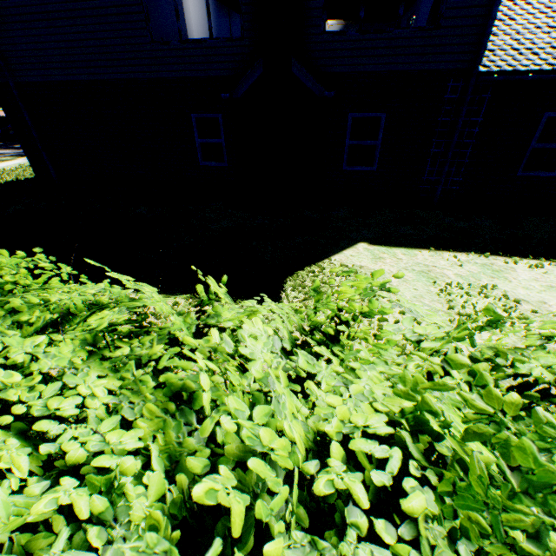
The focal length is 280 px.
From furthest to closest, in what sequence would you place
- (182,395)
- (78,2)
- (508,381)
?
(78,2) → (508,381) → (182,395)

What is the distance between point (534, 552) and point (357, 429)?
59cm

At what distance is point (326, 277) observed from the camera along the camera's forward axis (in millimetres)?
5934

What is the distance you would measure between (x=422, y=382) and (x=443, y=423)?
6.6 inches

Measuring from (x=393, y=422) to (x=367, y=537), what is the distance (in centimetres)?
72

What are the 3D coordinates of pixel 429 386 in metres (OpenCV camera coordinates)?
(0.65, 0.46, 1.19)

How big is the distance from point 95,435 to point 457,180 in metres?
10.4

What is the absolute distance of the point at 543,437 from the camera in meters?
1.00

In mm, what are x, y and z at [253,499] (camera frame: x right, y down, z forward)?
(-94, 846, 1060)

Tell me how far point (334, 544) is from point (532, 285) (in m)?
6.76

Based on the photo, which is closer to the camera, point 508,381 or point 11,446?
point 11,446

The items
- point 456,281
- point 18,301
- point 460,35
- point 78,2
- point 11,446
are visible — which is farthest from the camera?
point 78,2

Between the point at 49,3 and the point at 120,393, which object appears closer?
the point at 120,393

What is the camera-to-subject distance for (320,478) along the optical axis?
3.38 feet

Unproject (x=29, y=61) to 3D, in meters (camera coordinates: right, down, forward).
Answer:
(-8.20, -7.14, 9.16)

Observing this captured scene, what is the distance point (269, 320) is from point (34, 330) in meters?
3.25

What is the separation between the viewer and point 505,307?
4953 mm

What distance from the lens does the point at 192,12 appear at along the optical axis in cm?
1179

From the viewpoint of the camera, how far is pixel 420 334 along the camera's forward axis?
1.74 meters

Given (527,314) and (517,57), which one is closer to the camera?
(527,314)

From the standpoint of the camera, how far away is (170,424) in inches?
52.3

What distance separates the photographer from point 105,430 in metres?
1.25

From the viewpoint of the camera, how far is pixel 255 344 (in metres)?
1.63
